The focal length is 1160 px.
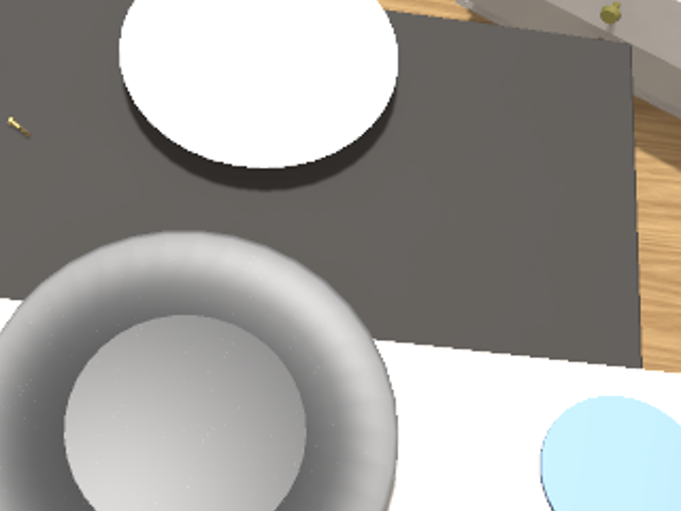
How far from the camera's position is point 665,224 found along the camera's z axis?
1.888 m

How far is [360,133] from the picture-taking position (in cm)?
73.4

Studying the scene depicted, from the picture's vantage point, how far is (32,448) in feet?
2.056

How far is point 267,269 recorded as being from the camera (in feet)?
2.266

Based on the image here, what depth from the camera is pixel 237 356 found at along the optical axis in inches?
26.53

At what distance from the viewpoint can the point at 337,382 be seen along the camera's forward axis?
667 millimetres
